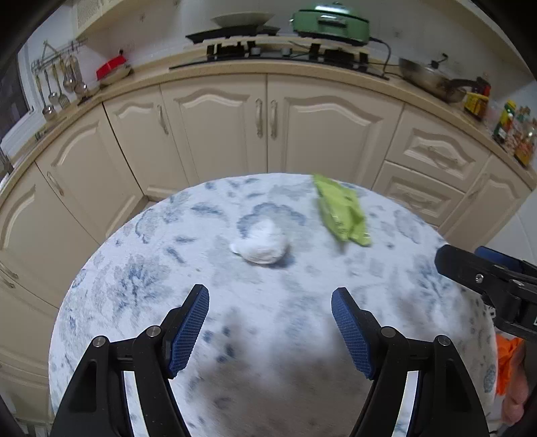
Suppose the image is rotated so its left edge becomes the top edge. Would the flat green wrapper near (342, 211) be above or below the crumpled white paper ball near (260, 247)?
below

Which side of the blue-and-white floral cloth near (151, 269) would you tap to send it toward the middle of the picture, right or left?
left

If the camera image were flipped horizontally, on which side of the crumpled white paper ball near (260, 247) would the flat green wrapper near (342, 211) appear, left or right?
left

